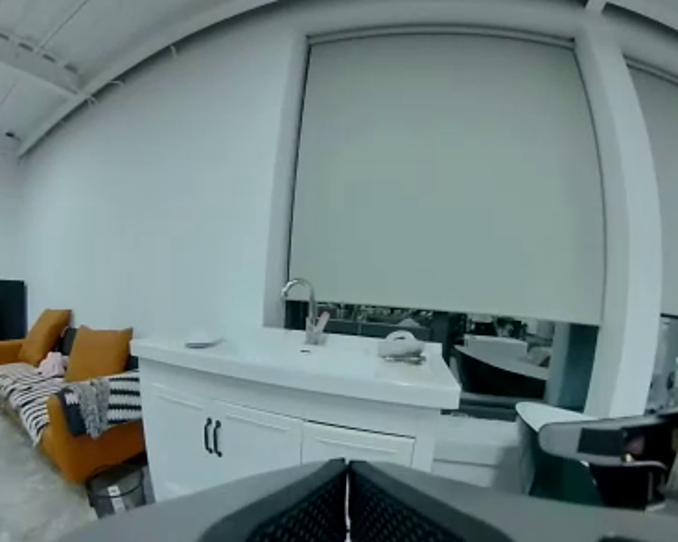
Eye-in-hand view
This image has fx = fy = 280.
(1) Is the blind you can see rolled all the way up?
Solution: No, it's mostly down.
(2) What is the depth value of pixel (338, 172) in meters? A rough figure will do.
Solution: 1.4 m
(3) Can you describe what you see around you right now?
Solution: I'm facing a white cabinet with a sink and a curved metal faucet, set in front of a large window with a pale blind pulled most of the way down. To the left is an orange sofa with cushions and striped fabric on it, against a white wall. Dark gripper parts show along the bottom of my view.
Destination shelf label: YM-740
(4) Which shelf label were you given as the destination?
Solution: The destination shelf label is YM-740.
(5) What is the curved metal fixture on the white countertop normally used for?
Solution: Running water into the sink
